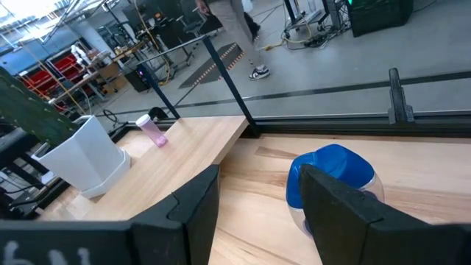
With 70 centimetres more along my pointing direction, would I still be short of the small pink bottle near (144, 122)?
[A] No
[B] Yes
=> A
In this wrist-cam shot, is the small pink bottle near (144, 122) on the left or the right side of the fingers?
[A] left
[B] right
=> A
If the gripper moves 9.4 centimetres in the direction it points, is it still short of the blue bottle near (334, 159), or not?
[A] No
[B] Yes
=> A
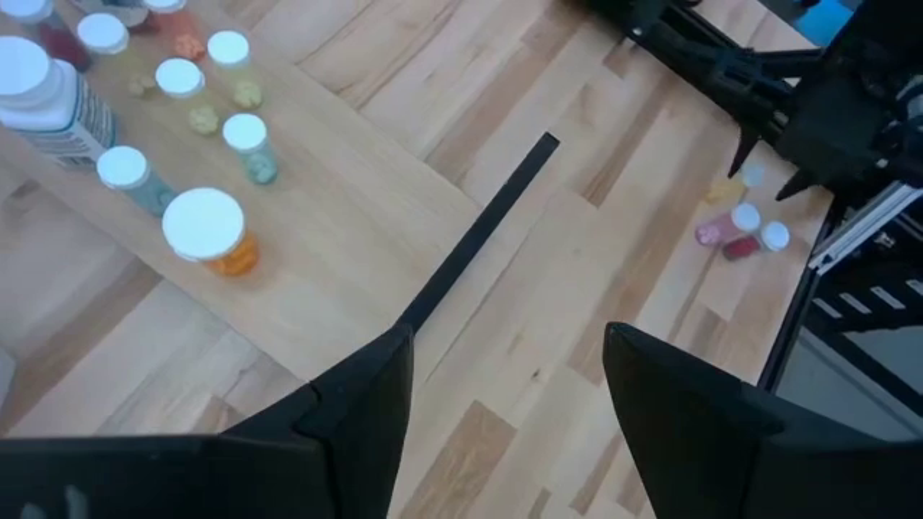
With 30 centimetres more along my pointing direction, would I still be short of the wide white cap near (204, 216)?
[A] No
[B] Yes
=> A
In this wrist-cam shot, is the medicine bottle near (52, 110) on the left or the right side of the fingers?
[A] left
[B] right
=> A
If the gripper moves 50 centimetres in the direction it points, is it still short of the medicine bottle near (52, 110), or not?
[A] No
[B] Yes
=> A
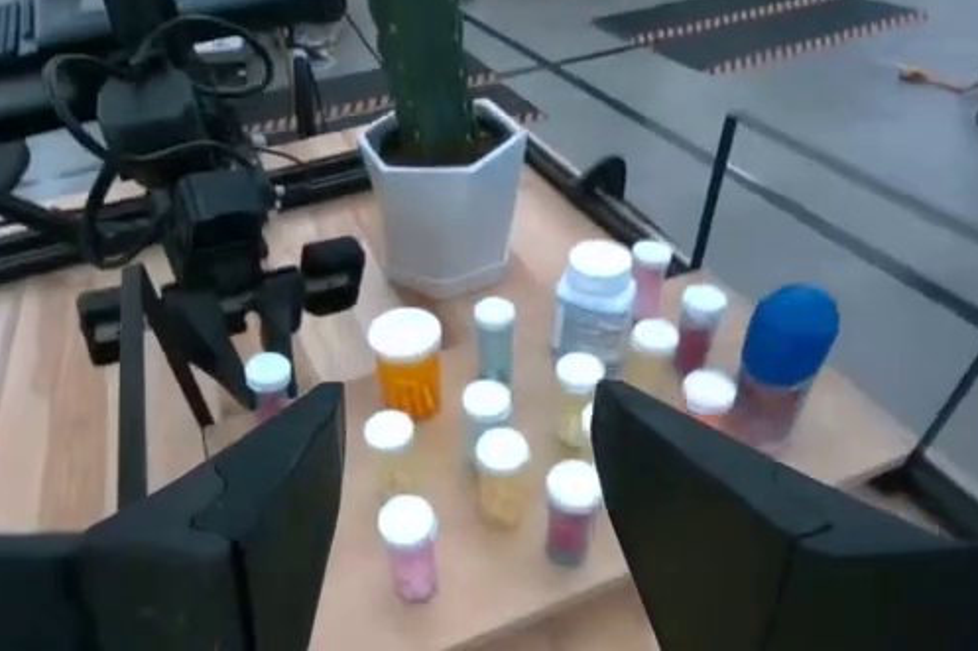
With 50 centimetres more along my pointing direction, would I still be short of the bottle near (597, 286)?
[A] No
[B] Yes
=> A
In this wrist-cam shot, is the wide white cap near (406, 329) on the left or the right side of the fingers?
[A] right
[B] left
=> B
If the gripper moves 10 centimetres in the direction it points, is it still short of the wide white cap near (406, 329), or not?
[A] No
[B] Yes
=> B
